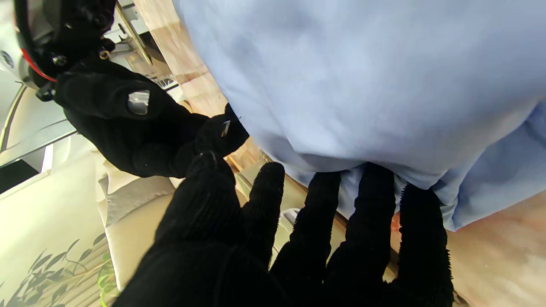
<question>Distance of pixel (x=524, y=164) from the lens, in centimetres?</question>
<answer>about 9 cm</answer>
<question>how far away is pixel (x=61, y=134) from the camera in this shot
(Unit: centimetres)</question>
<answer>about 136 cm</answer>
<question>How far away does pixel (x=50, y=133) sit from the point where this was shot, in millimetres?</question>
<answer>about 1395 mm</answer>
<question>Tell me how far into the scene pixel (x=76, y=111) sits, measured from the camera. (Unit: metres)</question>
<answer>about 0.15 m</answer>
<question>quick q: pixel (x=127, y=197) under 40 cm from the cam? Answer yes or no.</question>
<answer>no</answer>
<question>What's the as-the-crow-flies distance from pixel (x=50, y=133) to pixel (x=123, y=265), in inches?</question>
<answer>about 55 in</answer>
